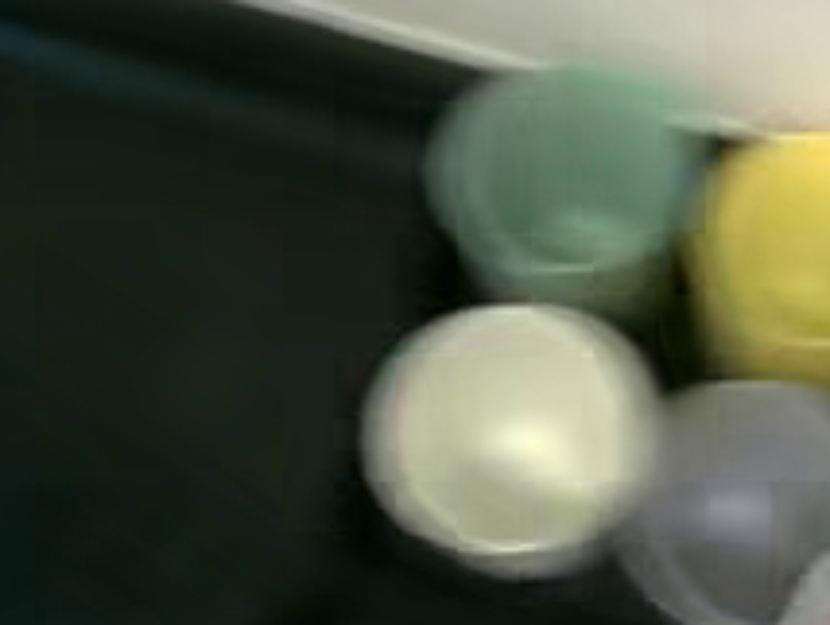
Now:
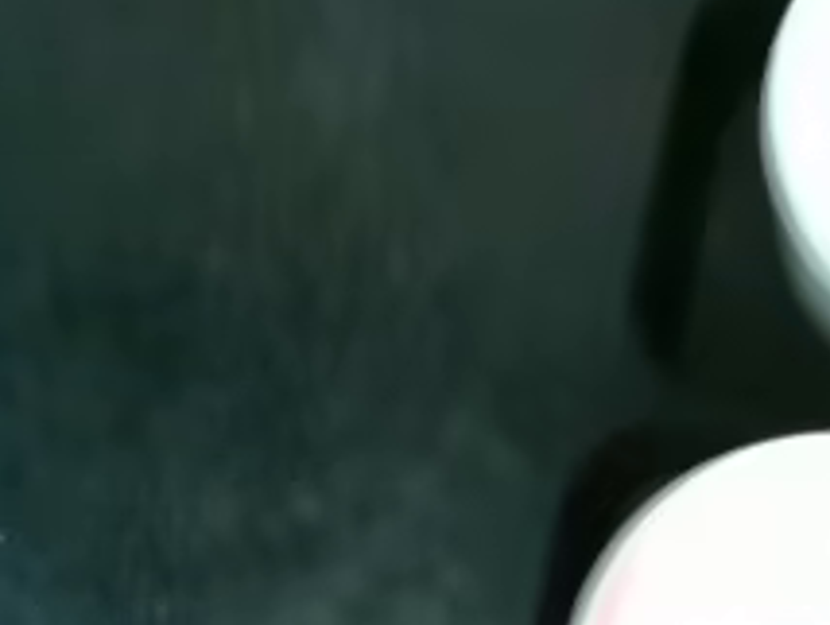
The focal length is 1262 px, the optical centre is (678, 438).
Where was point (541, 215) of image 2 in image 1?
[292, 474]
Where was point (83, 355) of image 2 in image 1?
out of view
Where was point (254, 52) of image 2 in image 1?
[129, 357]
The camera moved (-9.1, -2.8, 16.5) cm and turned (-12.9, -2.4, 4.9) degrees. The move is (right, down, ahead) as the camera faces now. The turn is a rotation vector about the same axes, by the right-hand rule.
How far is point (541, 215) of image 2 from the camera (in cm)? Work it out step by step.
Same point in image 1: (292, 474)
Lens distortion: small
Without the rotation = (292, 474) rotated by (12.9, 2.4, -4.9) degrees = (336, 219)
Shift in x = 336 - 541 = -205 px
Pixels from centre = 336 - 678 = -342 px
Depth = (focal length * move right - pixels from centre * move ahead) / shift = (1262 * (-9.1) - (-342) * 16.5) / (-205) = (-11484.2 - (-5643)) / (-205) = -5841.2 / (-205) = 28.5 cm
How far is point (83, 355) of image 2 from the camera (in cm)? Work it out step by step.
Same point in image 1: out of view, so can't triangulate
Depth: about 28.2 cm
